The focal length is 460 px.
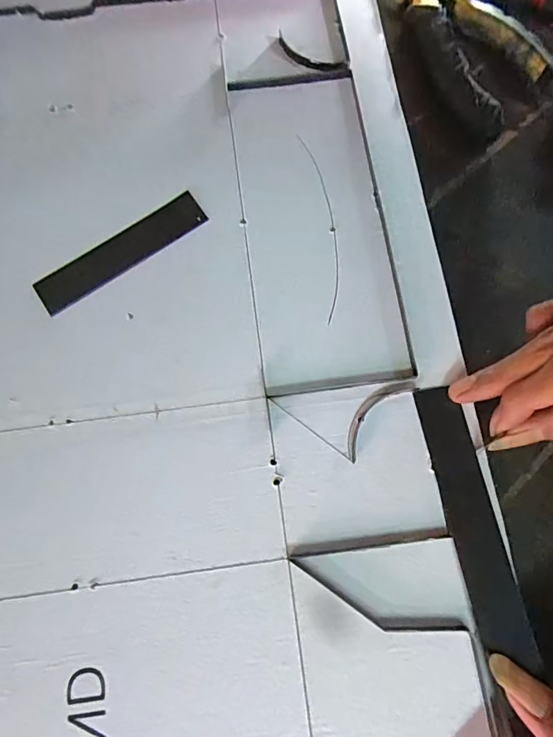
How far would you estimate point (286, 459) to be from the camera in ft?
0.770

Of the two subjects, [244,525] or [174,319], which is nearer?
[244,525]

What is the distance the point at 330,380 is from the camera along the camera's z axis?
0.244 meters

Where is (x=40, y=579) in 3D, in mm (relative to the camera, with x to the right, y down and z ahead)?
(-114, 102, 221)

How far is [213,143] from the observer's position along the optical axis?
283 mm

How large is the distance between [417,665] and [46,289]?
0.271 metres

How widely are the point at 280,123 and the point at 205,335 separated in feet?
0.480

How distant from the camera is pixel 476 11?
1.027 feet

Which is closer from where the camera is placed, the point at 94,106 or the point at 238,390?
the point at 238,390

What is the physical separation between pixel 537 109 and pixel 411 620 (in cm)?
32.9

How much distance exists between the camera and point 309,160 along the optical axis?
0.920ft

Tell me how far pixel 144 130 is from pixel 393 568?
0.293 m

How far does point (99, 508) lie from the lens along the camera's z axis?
23.1 centimetres

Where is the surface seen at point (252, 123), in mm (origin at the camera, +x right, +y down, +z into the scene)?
(-15, -153, 285)

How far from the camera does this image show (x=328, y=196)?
0.272 metres

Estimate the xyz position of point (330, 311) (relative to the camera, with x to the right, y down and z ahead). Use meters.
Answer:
(0.030, -0.032, 0.255)

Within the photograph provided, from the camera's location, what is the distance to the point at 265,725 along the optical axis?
20.7 centimetres

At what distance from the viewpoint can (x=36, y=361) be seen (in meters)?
0.248

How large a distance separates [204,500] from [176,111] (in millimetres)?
240

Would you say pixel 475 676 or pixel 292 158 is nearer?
pixel 475 676

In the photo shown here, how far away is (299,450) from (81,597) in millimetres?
126
